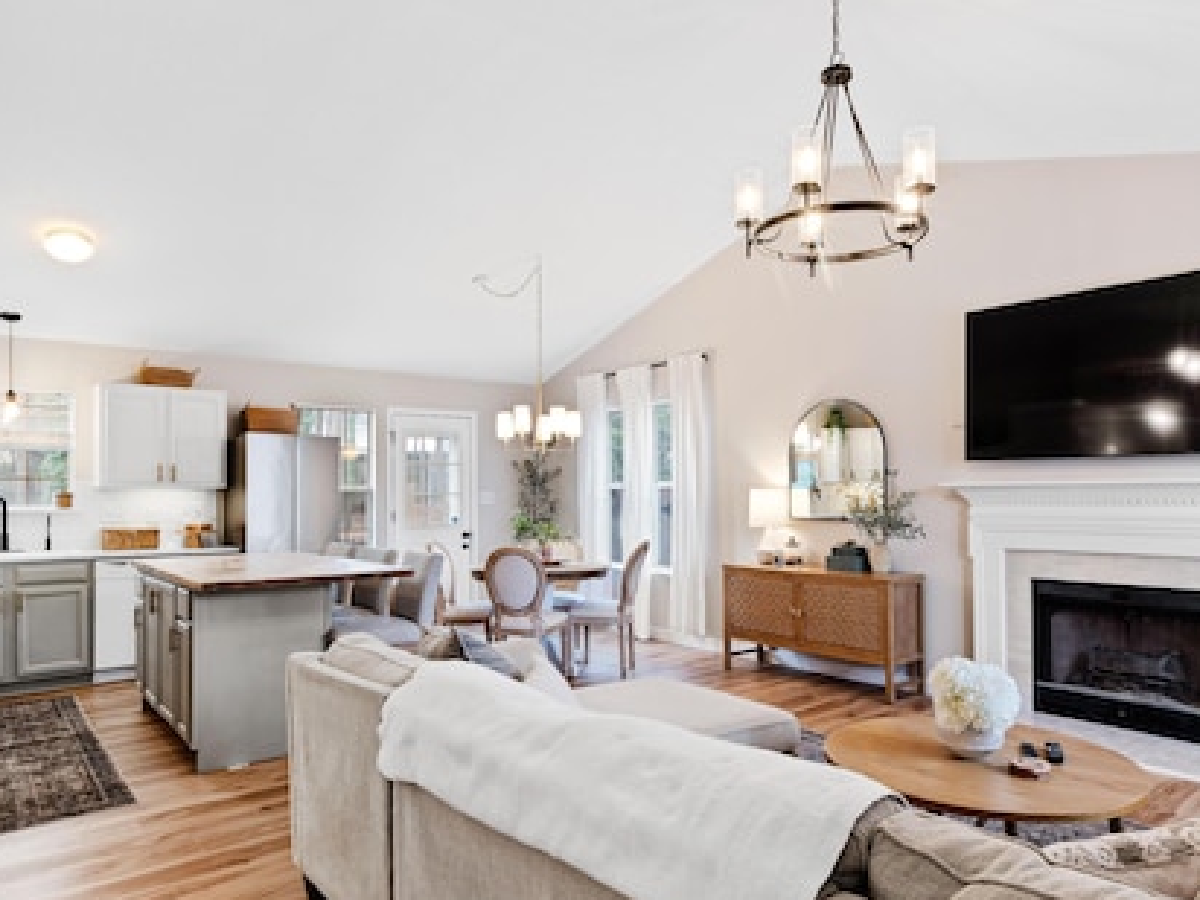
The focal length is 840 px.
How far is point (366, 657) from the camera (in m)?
2.328
